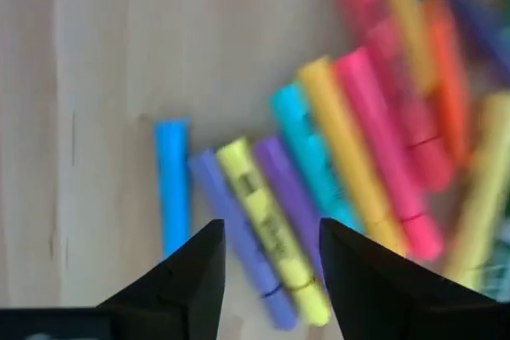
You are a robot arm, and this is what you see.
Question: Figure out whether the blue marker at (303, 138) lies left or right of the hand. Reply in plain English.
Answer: Right, I think.

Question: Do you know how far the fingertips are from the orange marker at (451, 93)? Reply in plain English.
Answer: Around 5 inches to the orange marker at (451, 93).

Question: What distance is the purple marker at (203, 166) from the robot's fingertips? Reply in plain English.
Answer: I'd put it at 4 inches.

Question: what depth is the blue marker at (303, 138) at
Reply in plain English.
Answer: 7 inches or so.

